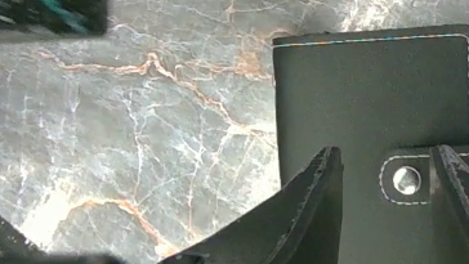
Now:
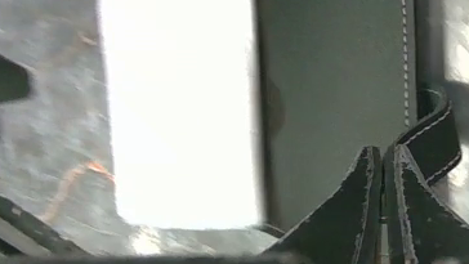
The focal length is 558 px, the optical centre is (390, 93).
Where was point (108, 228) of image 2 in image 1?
out of view
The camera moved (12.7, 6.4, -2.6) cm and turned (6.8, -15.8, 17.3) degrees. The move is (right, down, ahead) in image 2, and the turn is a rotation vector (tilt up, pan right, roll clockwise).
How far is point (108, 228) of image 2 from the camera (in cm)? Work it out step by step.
In image 1: out of view, so can't triangulate
Depth ≈ 28.1 cm
